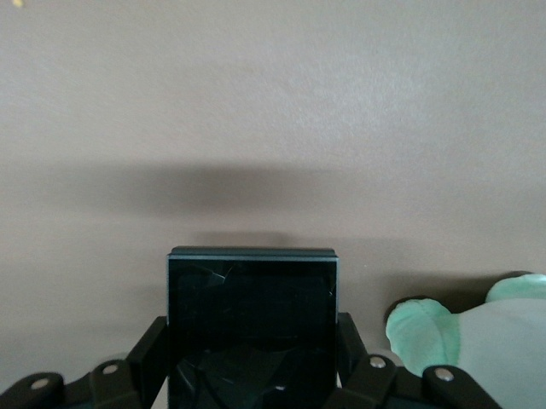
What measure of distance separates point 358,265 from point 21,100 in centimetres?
22.1

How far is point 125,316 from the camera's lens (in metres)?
0.213

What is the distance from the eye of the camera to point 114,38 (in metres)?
0.182

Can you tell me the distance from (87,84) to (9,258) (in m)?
0.122

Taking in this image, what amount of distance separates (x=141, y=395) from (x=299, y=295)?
0.067 m

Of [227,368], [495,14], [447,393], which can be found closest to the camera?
[447,393]

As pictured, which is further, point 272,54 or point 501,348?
point 272,54

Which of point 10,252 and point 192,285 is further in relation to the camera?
point 10,252

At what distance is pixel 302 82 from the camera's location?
0.601 feet

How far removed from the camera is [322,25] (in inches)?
6.98

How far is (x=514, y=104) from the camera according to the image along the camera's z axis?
7.11 inches

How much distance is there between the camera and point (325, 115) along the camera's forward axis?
18.6 cm

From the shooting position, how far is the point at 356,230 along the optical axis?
0.197 metres

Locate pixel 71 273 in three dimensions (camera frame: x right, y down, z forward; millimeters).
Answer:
(-130, 43, 209)

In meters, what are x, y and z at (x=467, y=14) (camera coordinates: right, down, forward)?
(0.102, -0.102, 0.174)

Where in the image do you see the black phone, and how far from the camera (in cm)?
[251, 328], 13.3 cm

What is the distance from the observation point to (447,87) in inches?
7.11
